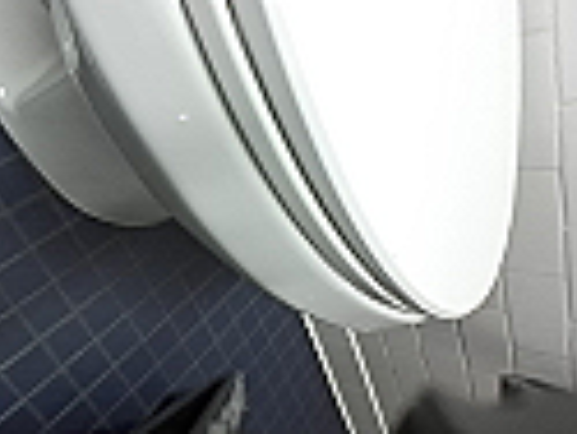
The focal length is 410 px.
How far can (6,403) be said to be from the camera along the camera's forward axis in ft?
1.61

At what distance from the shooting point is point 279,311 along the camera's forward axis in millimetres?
868

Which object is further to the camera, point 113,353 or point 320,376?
point 320,376

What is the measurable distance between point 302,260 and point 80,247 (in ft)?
1.42

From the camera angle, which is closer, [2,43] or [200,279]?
[2,43]

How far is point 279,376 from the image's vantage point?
86.2cm

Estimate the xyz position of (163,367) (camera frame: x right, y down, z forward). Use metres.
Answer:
(-0.200, 0.242, 0.659)

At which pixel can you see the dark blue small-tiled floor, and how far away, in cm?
(25, 325), 51.0 cm

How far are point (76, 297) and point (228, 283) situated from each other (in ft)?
0.90

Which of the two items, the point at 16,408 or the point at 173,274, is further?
the point at 173,274

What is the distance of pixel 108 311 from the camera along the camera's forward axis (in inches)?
23.24

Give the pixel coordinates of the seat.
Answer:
[256, 219]

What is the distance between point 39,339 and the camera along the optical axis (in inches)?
20.52

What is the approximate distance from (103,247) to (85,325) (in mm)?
110

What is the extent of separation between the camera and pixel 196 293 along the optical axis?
71.0cm

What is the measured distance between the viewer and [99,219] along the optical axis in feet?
1.91

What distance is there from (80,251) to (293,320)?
0.48 m

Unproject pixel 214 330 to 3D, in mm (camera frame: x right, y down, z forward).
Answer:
(-132, 203, 739)

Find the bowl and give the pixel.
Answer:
[94,150]

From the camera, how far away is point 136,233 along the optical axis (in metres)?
0.62
